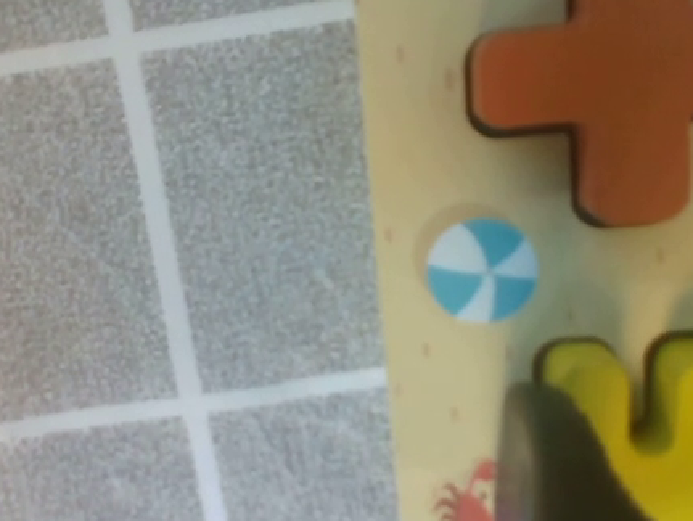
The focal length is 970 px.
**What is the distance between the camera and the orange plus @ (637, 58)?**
approximately 111 mm

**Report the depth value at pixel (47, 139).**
approximately 123 mm

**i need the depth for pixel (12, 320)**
approximately 128 mm

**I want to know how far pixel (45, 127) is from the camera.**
approximately 123 mm

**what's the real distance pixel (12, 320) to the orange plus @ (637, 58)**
approximately 84 mm

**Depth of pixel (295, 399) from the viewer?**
approximately 131 mm

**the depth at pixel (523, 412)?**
approximately 108 mm

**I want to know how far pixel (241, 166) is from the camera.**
approximately 124 mm

